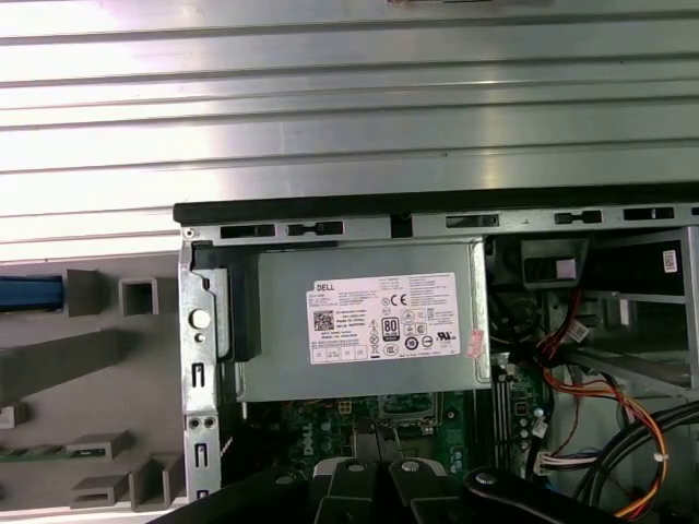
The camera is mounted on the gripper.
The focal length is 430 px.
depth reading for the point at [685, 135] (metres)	0.389
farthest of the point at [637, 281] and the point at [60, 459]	point at [60, 459]
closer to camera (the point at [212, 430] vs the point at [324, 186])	point at [212, 430]
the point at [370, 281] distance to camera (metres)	0.222
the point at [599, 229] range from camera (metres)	0.218
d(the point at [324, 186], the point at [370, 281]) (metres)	0.181
